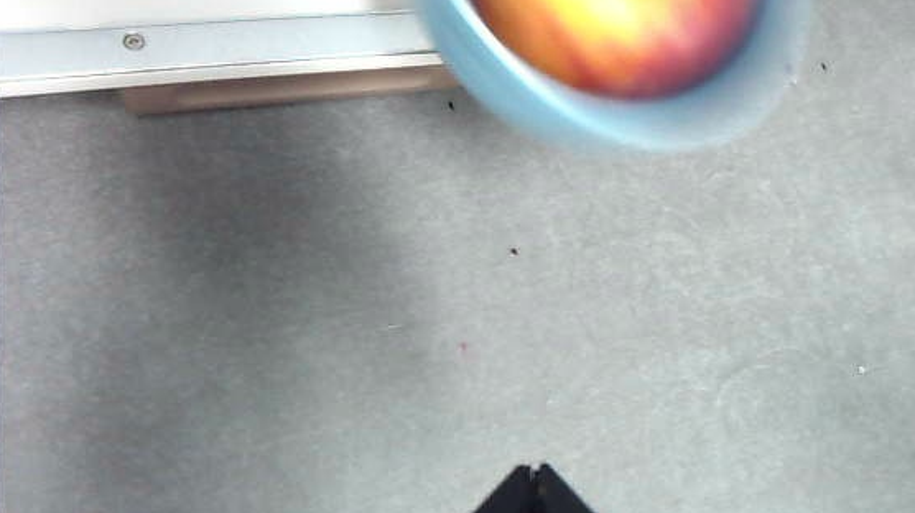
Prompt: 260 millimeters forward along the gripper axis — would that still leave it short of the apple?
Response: no

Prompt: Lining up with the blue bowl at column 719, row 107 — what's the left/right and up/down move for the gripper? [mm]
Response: right: 64 / up: 56

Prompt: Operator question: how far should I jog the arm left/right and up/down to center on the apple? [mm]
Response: right: 30 / up: 83

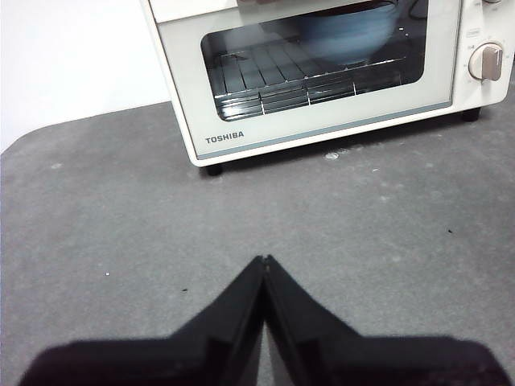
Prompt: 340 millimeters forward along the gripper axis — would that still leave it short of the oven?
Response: no

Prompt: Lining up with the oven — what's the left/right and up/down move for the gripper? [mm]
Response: left: 30 / up: 34

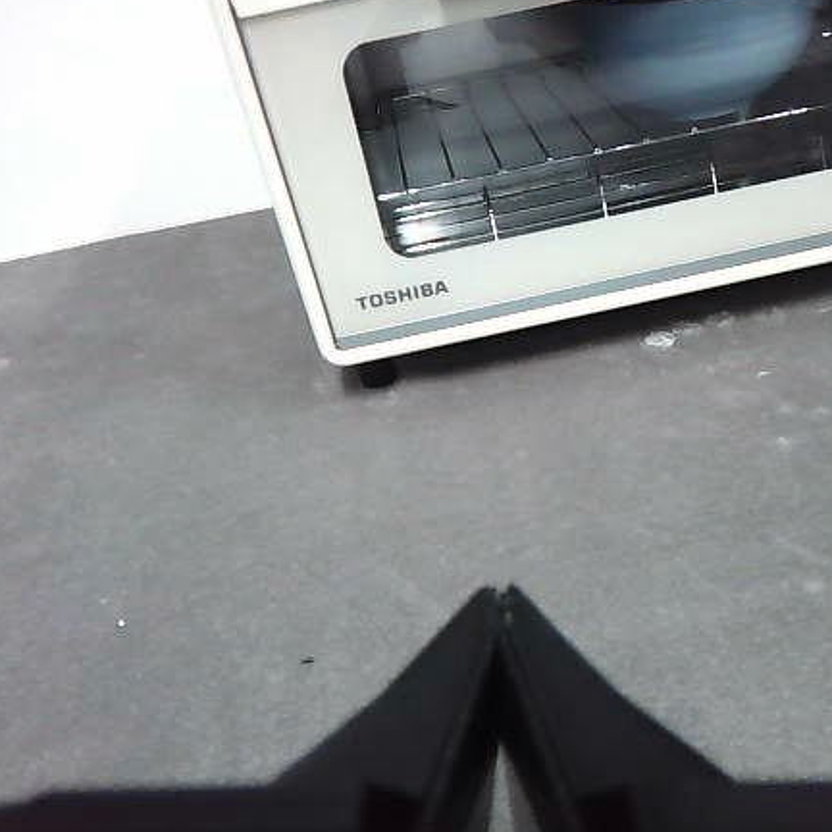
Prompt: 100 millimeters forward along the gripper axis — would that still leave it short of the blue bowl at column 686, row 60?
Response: yes

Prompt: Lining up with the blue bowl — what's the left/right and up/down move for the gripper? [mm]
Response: right: 78 / up: 91

